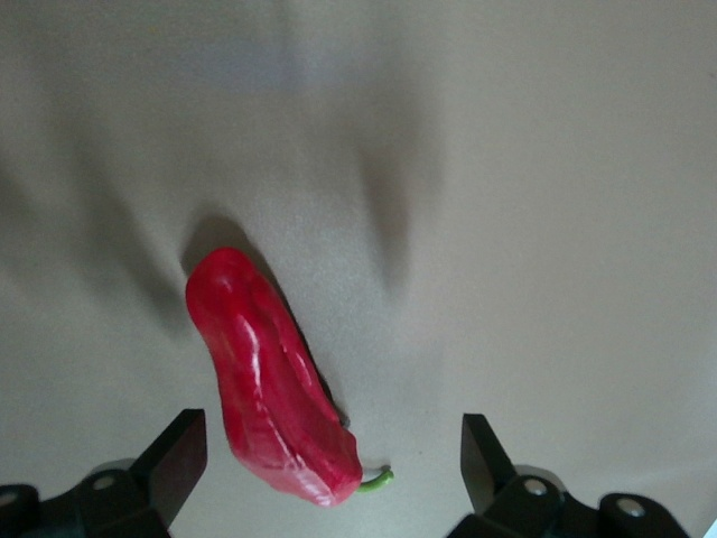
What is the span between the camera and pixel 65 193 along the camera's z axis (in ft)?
0.443

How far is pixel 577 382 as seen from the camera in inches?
9.79

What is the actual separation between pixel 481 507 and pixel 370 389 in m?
0.097

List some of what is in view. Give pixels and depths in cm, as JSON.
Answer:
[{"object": "chili", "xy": [263, 370], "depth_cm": 15.2}]

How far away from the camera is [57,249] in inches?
5.66

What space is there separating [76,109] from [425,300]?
0.465 ft

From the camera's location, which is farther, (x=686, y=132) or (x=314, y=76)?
(x=686, y=132)

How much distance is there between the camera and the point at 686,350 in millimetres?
255

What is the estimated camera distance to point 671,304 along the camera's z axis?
230 millimetres

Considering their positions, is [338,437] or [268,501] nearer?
[338,437]

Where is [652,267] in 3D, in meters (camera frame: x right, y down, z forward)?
(0.143, -0.003, 0.211)

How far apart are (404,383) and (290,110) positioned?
5.51 inches

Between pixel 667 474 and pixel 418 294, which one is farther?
pixel 667 474

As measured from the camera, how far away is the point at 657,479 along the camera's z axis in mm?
341

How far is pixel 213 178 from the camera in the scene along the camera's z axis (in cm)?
14.3

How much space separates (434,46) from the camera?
5.37 inches

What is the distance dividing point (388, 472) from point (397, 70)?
0.695 ft

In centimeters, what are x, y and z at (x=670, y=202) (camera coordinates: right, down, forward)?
(13.8, -3.2, 19.2)
